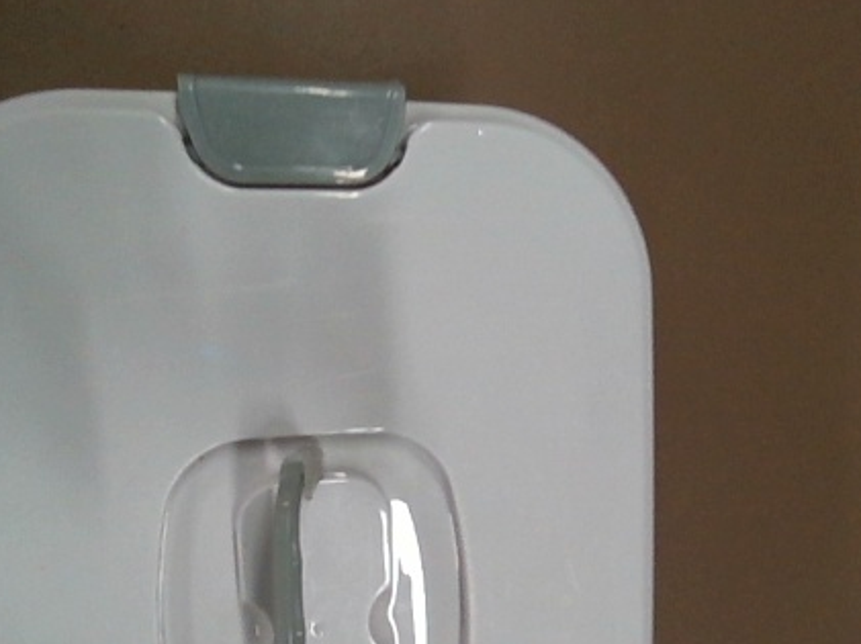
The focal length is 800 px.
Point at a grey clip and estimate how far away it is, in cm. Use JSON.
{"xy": [258, 131], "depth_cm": 22.3}
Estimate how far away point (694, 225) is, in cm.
43.2
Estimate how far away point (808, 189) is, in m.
0.448
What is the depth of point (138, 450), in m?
0.232
